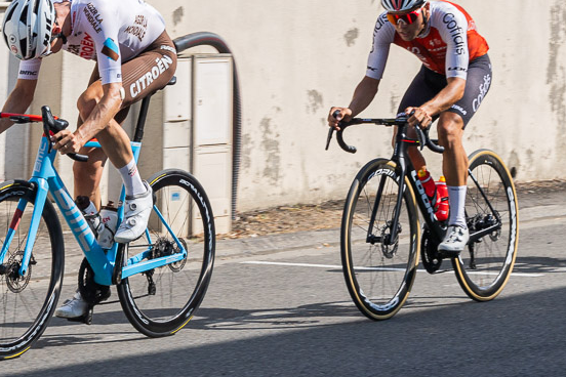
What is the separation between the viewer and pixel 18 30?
12.4 m

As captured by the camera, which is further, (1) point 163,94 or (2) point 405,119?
(1) point 163,94

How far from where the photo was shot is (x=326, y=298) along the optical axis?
16.2m

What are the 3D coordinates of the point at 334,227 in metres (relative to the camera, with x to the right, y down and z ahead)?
(0.40, 0.30, 21.43)

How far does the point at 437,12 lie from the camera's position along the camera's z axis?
14.9 m

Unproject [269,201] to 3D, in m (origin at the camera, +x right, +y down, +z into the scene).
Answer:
(-0.11, 0.10, 22.56)

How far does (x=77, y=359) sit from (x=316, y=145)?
33.1ft

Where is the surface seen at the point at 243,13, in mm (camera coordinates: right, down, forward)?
(-313, -1387, 22025)

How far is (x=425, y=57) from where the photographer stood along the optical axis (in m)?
15.4

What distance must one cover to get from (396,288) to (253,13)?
289 inches

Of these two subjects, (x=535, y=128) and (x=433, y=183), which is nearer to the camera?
(x=433, y=183)

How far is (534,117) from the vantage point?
85.1 ft

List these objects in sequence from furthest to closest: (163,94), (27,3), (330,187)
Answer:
(330,187)
(163,94)
(27,3)

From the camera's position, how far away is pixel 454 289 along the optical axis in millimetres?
16711

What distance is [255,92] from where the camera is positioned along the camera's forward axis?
22.3 m

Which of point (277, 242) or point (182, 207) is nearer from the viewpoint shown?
point (182, 207)

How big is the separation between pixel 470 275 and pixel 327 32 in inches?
297

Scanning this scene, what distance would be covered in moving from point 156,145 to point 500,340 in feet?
19.4

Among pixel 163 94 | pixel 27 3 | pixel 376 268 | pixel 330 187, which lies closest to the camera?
pixel 27 3

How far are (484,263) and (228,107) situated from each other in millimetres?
4388

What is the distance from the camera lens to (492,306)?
51.5 feet

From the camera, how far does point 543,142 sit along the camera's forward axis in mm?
26135

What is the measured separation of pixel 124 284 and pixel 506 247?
3.35 m
